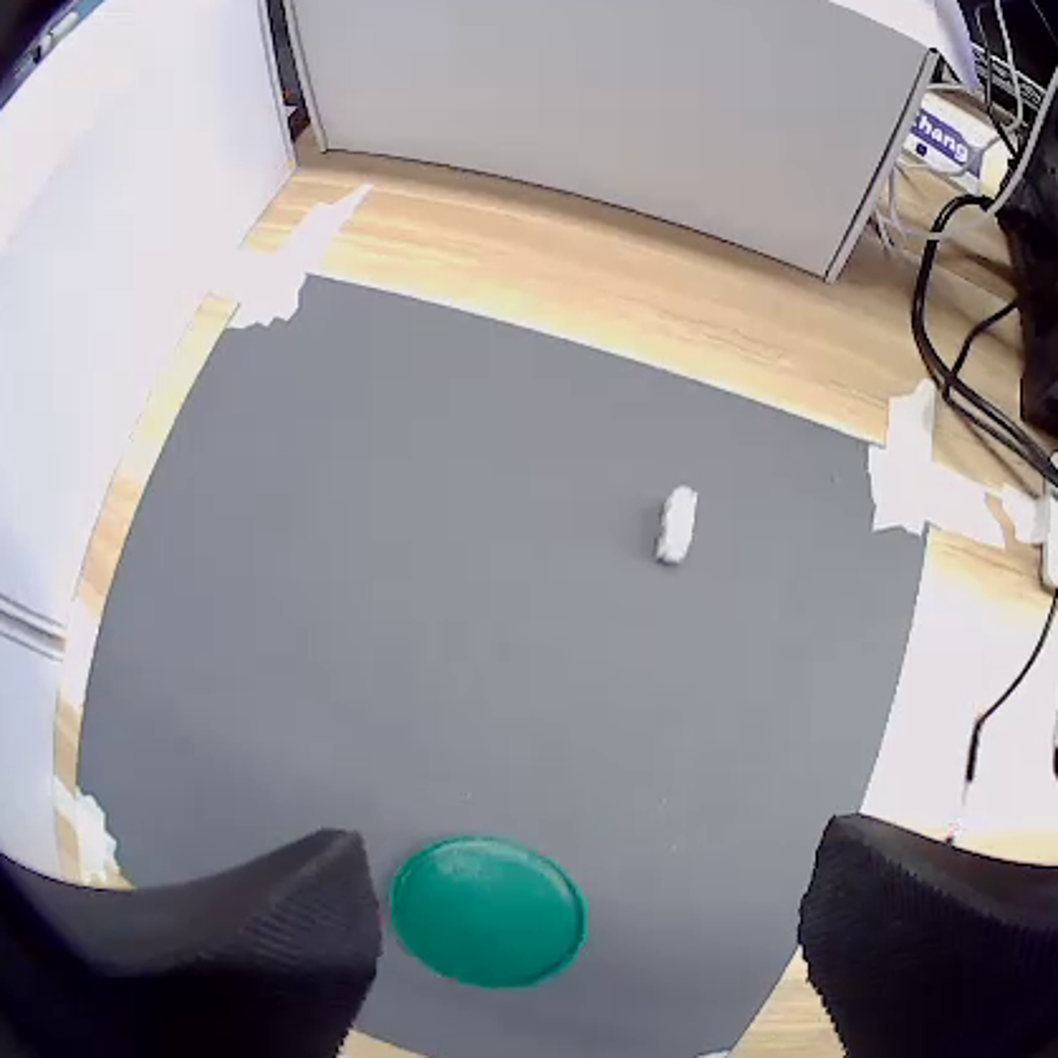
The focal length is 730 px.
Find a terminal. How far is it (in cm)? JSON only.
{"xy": [677, 523], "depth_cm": 30.1}
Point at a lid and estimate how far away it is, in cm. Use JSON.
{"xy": [491, 910], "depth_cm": 24.3}
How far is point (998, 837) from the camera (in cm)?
25.2
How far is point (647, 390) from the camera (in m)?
0.34
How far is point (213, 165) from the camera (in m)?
0.31
